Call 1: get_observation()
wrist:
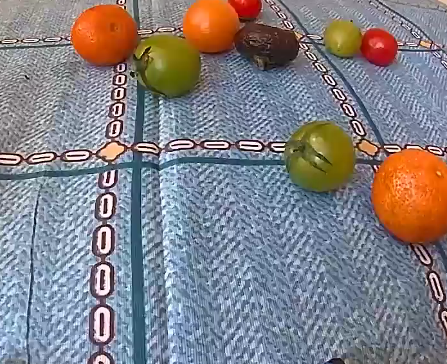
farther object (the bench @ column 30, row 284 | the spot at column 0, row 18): the spot at column 0, row 18
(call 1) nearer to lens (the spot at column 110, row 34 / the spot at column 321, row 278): the spot at column 321, row 278
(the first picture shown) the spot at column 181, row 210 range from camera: 14.6 cm
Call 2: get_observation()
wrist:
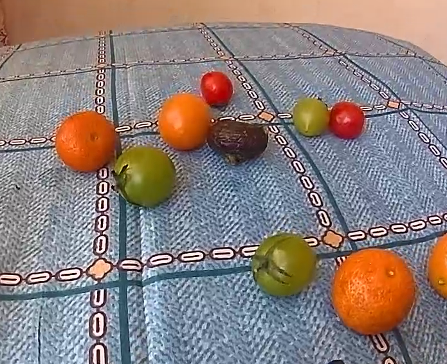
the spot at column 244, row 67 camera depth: 38.0 cm
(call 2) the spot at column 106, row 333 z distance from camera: 15.5 cm
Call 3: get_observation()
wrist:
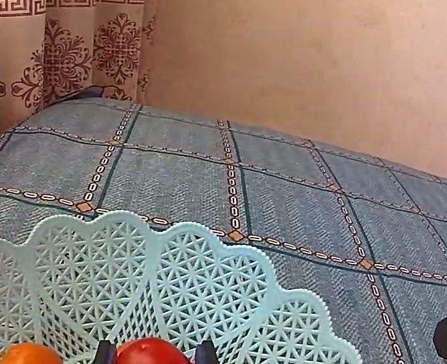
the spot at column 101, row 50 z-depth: 73.0 cm
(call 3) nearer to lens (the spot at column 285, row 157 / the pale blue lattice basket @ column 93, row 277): the pale blue lattice basket @ column 93, row 277
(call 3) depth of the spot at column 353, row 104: 116.2 cm
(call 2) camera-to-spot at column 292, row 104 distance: 32.6 cm
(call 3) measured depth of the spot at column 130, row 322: 21.2 cm
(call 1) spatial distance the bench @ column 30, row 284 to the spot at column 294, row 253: 9.3 cm
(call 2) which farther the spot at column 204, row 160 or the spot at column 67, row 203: the spot at column 204, row 160
